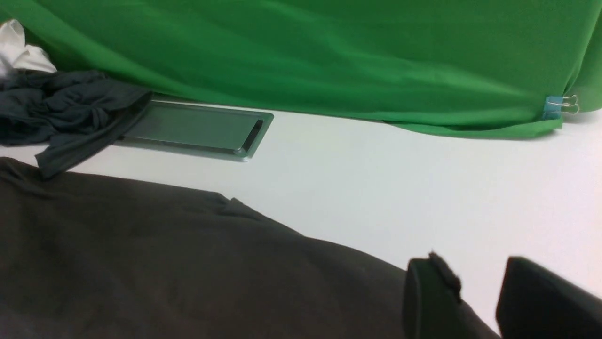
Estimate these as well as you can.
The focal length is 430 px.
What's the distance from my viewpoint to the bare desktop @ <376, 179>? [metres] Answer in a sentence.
The bare desktop @ <376, 179> sits about 0.542 m away.
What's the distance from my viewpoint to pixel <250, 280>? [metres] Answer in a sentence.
Pixel <250, 280> sits about 0.444 m away.
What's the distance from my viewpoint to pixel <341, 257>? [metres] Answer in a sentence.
Pixel <341, 257> sits about 0.458 m away.
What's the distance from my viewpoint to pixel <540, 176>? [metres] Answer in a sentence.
Pixel <540, 176> sits about 0.521 m away.
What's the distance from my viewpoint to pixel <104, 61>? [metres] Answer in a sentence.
Pixel <104, 61> sits about 0.703 m away.
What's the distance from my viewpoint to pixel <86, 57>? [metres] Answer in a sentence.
Pixel <86, 57> sits about 0.705 m away.
